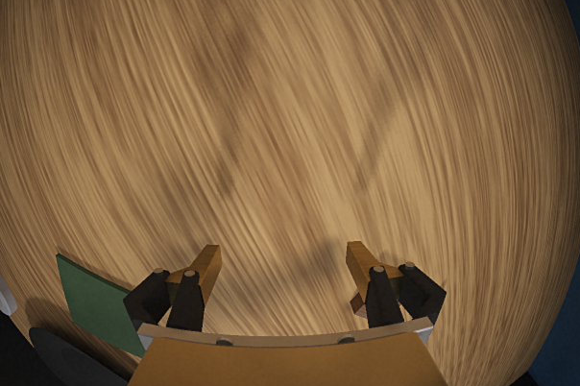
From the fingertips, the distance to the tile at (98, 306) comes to 7.3 inches.
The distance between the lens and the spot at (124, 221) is 5.7 inches.
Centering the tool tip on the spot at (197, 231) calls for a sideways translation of 2.1 inches to the left.
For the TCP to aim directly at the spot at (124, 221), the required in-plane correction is 4.3 inches to the left and 0.3 inches up.
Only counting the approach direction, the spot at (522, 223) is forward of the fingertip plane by 0.8 inches.
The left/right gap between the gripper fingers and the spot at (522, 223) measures 8.9 inches to the right.
